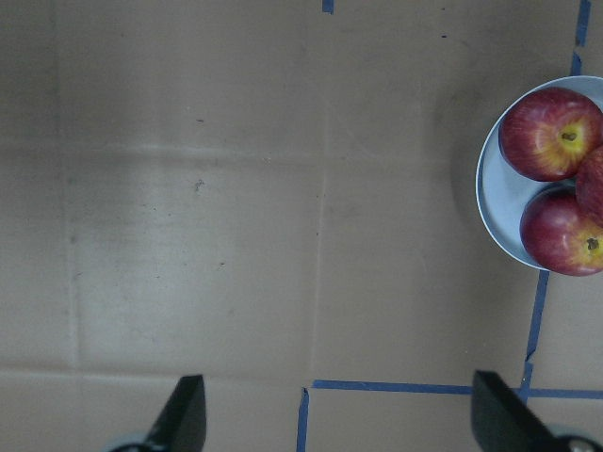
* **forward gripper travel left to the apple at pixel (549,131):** 19.8 centimeters
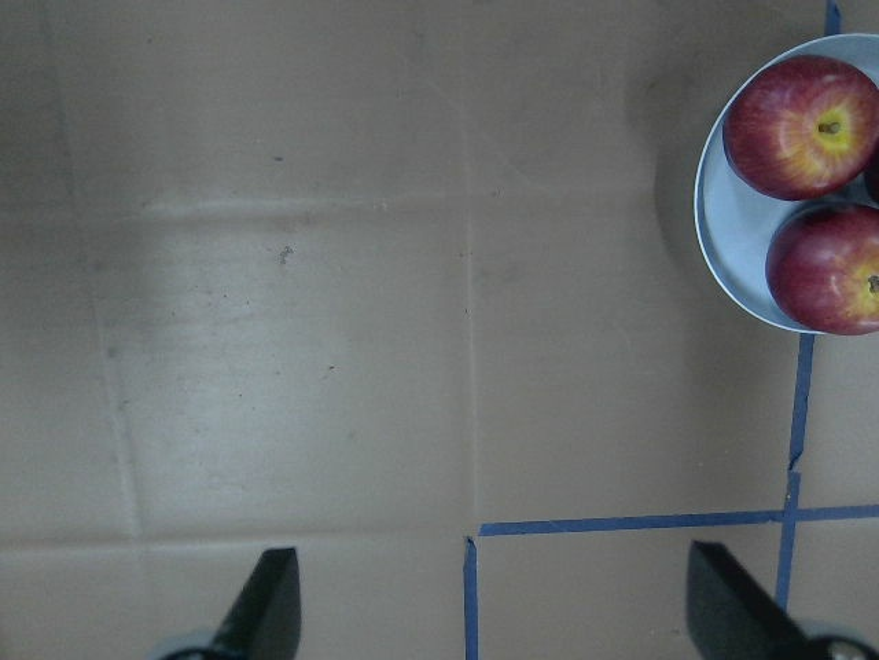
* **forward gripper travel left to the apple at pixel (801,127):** 19.0 centimeters
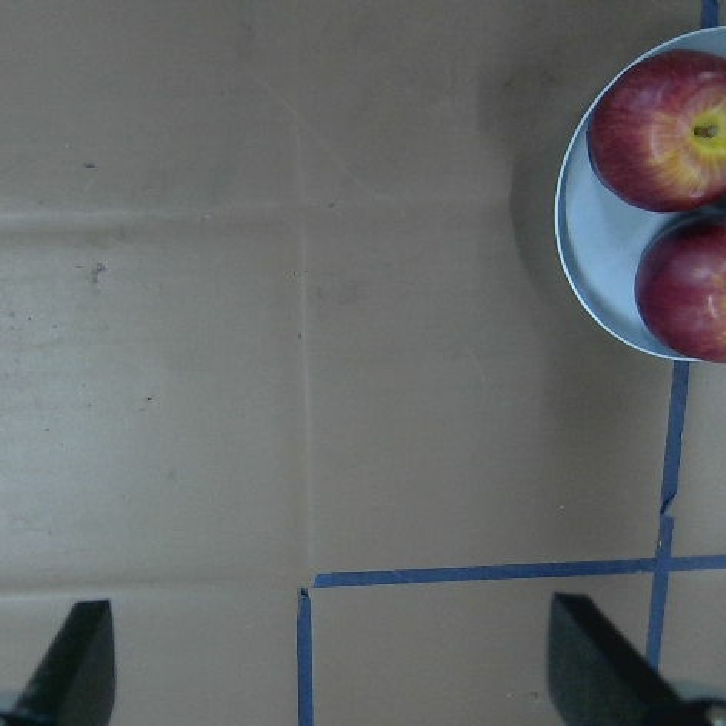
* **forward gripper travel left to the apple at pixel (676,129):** 19.1 centimeters
